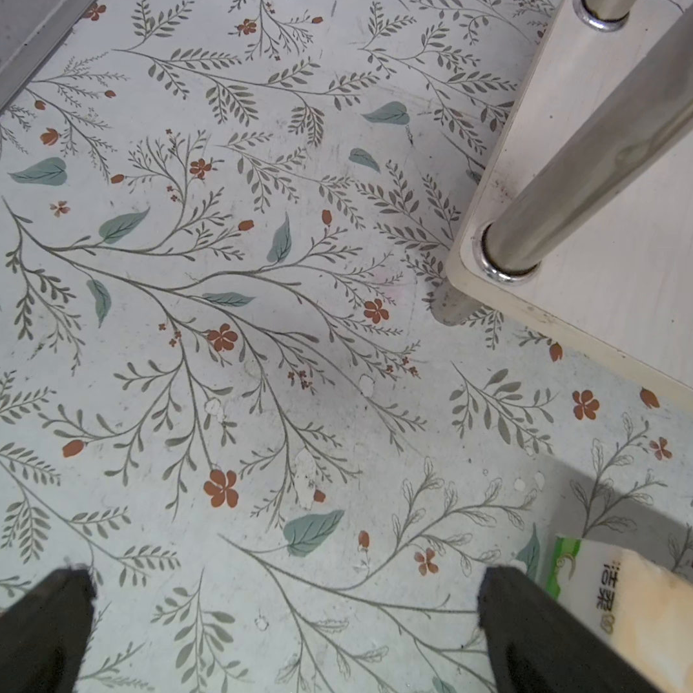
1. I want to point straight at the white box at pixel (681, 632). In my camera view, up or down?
Down.
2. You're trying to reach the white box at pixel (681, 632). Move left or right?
Right.
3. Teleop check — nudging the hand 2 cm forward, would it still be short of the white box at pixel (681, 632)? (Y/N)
Y.
